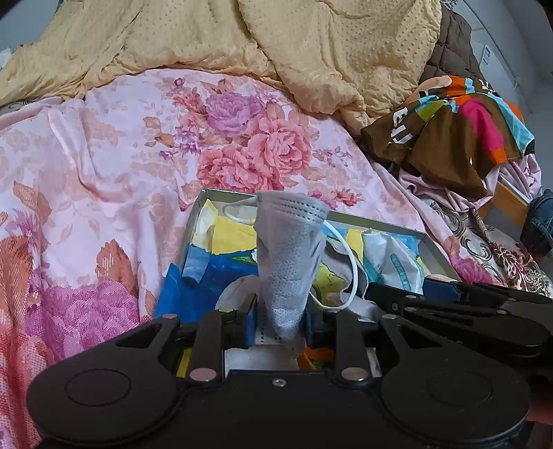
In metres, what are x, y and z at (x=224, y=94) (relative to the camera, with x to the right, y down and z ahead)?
(-0.110, -0.286, 0.448)

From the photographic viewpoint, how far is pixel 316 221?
0.11m

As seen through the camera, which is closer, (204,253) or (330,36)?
(204,253)

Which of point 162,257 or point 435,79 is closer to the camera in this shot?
point 162,257

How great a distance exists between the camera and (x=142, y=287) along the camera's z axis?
0.16m

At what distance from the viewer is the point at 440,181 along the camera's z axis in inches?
18.01

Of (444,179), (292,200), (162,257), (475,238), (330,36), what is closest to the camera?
(292,200)

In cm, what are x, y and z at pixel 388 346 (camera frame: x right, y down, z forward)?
(3.6, 3.6, 7.6)

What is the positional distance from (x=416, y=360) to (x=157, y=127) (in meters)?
0.44

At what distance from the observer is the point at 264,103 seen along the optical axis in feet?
1.61

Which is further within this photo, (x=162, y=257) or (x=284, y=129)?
(x=284, y=129)

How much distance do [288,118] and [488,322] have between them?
512 mm

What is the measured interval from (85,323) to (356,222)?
33.4cm

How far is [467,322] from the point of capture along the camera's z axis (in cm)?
9.9

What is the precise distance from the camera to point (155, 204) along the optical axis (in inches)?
8.67

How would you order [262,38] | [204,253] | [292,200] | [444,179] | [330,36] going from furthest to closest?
1. [330,36]
2. [262,38]
3. [444,179]
4. [204,253]
5. [292,200]

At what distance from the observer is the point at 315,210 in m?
0.11

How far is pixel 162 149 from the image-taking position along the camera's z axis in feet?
1.13

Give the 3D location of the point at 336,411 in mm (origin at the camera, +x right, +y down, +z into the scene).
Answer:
(13, 39, 47)

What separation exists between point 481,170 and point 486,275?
27.1 centimetres

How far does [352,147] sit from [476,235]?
0.33 meters

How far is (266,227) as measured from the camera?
118 mm

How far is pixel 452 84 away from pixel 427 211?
1.362ft
